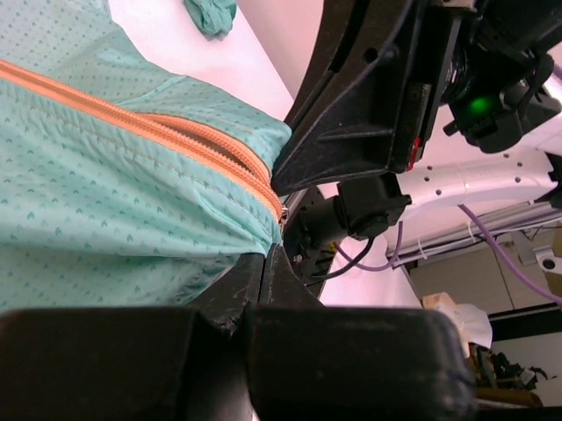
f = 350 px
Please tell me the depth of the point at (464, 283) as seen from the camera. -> 293.1 cm
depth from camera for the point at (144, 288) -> 13.9 cm
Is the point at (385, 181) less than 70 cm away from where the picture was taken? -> yes
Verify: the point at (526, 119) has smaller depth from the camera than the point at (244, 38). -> yes
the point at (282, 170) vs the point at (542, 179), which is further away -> the point at (542, 179)
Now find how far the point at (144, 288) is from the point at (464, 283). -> 327.8 cm
